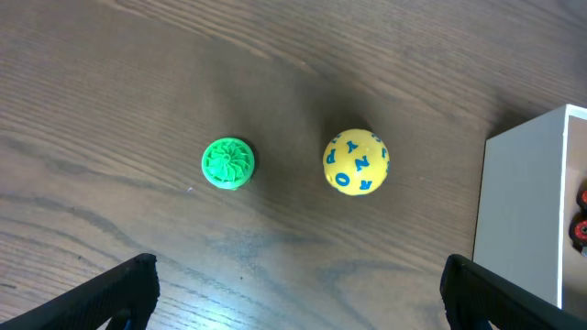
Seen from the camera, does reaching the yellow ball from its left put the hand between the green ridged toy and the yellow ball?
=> yes
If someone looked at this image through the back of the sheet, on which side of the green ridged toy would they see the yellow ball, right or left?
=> left
